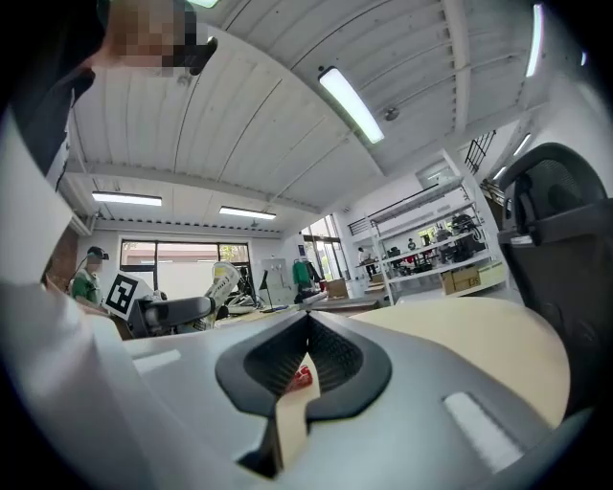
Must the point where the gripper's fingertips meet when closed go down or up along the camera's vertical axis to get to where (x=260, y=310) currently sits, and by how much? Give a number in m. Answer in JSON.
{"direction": "down", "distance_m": 0.912}

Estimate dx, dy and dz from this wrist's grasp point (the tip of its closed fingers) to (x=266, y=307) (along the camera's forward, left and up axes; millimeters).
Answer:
(1911, 665, -928)

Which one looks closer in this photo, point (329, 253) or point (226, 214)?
point (226, 214)

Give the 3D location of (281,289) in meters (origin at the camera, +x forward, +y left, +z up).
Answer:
(3.988, 0.868, -1.347)

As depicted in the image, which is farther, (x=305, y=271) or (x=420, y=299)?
(x=305, y=271)

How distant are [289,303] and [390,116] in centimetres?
457.8

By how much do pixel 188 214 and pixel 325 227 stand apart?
15.205 feet

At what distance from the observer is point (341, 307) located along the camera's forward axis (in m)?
3.103

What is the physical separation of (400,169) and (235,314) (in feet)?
12.702

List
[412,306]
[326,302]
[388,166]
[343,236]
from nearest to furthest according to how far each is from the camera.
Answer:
[412,306], [388,166], [326,302], [343,236]

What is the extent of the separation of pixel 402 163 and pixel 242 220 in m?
4.012

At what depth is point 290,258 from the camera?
17.128ft

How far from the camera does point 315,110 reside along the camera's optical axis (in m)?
1.369

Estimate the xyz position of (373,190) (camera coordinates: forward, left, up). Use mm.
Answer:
(3168, -1455, 1223)

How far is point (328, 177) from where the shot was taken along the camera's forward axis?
2.754 metres

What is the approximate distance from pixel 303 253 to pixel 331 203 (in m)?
2.387

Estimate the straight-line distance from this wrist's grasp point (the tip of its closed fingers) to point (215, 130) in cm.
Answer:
211.8

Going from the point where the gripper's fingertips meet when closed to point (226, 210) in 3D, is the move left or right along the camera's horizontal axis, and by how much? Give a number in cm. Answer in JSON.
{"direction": "left", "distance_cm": 149.2}

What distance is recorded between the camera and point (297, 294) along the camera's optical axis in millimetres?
4868

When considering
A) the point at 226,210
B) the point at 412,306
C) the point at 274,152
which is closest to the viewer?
the point at 412,306

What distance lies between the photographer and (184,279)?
2841 millimetres

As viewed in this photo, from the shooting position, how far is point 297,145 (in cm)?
185.7

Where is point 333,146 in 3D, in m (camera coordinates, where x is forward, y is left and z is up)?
(1.993, -0.345, 1.485)

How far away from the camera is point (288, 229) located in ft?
15.836

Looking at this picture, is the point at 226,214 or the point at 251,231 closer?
the point at 226,214

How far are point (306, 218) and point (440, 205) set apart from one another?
20.990ft

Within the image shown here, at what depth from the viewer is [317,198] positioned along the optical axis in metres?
3.476
